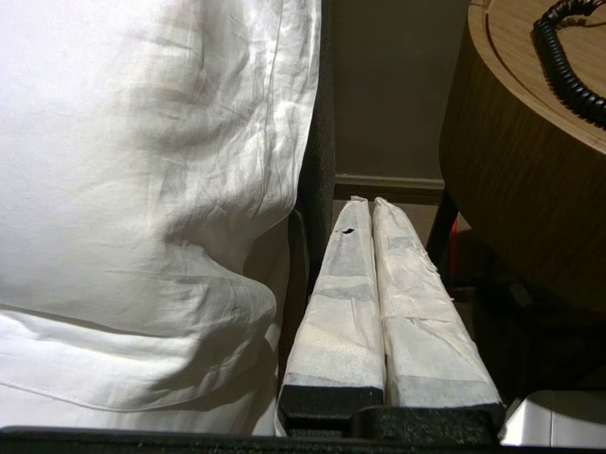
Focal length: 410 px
Input: Tell me which of the surface at x=74, y=383 and the surface at x=304, y=203 is more distant from the lens.
Output: surface at x=304, y=203
Input: Guess how far the surface at x=378, y=108 is from the lens. [cm]
Output: 78.6
Input: From where the camera is, is the surface at x=589, y=125 the more distant one compared to the surface at x=50, y=286? Yes or no?
Output: yes
